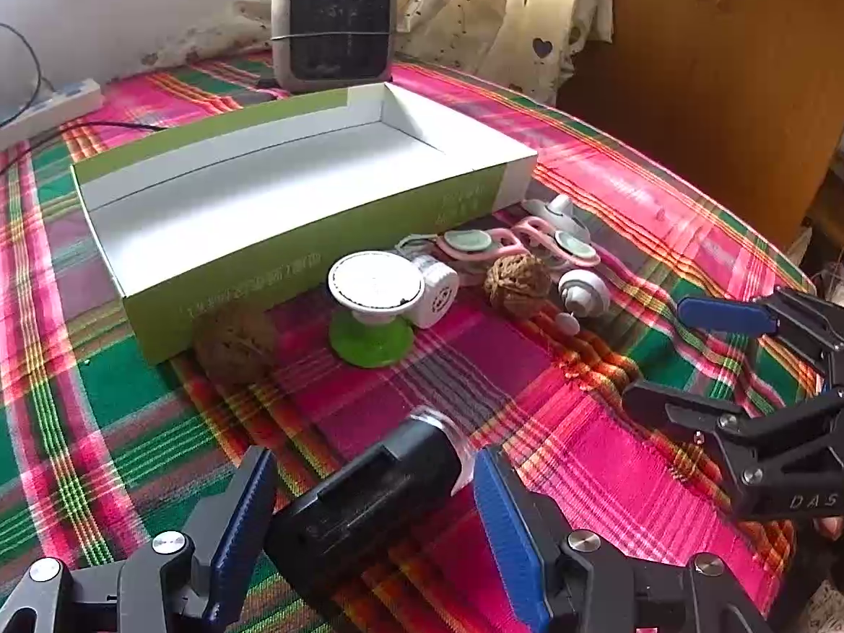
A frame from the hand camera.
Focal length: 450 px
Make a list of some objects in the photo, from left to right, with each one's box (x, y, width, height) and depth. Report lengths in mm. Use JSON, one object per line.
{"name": "green cardboard box", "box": [73, 84, 463, 279], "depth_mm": 235}
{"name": "white round plastic part", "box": [328, 250, 97, 76], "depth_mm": 152}
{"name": "green and white stand", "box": [328, 250, 97, 118], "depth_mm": 151}
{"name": "white round plastic part", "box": [406, 254, 54, 75], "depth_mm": 168}
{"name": "white round plastic part", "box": [409, 406, 66, 89], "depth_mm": 131}
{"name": "white round plastic part", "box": [522, 194, 69, 49], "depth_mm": 224}
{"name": "white round plastic part", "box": [556, 269, 55, 67], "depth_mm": 187}

